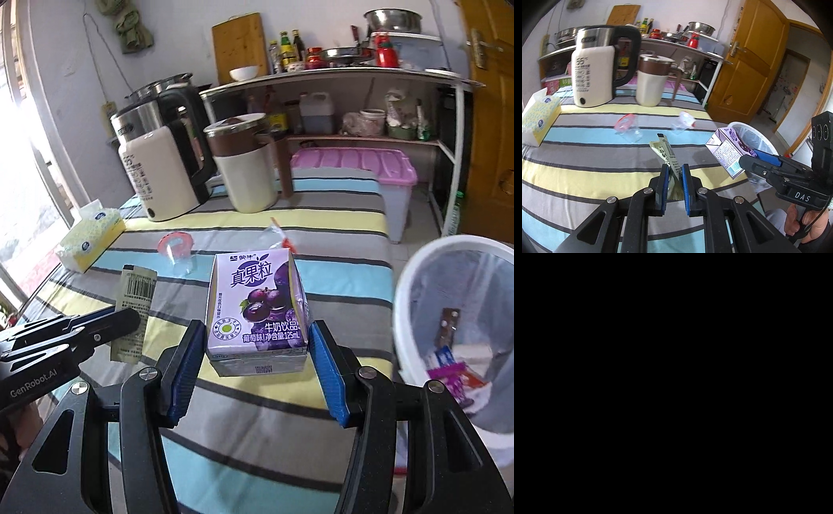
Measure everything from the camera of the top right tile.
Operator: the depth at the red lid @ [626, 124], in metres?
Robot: 0.237 metres
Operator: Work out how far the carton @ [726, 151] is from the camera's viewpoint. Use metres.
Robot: 0.151 metres
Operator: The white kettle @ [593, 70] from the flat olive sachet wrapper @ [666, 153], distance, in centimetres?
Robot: 26.4 centimetres
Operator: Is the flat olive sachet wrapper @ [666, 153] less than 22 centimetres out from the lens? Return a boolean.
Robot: True
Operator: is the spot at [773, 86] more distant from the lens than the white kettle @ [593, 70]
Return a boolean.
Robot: True
